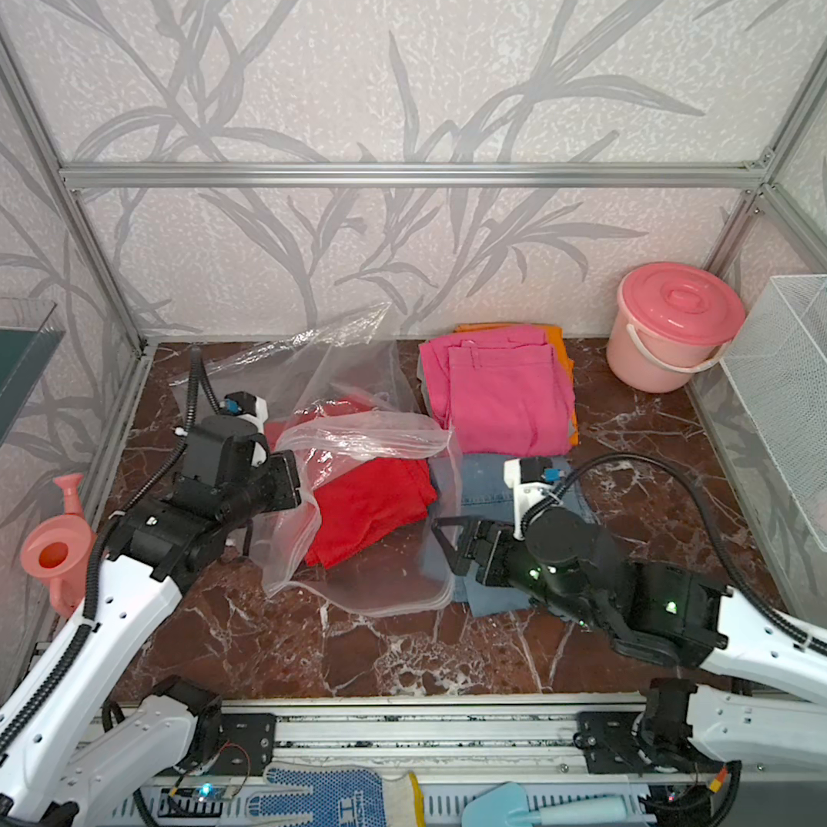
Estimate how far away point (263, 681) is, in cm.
80.6
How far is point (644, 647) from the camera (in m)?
0.486
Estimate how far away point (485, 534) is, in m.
0.614
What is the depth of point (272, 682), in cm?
80.5
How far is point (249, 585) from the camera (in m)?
0.892
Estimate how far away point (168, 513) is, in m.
0.523
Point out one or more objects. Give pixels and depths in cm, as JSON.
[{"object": "pink garment in bag", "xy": [497, 391], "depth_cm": 102.5}, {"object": "orange folded trousers", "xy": [560, 351], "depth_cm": 115.7}, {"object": "pink lidded bucket", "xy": [650, 349], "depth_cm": 102.3}]
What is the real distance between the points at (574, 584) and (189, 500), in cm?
36.9
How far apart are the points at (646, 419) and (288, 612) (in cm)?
75.5
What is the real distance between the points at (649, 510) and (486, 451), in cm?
29.3
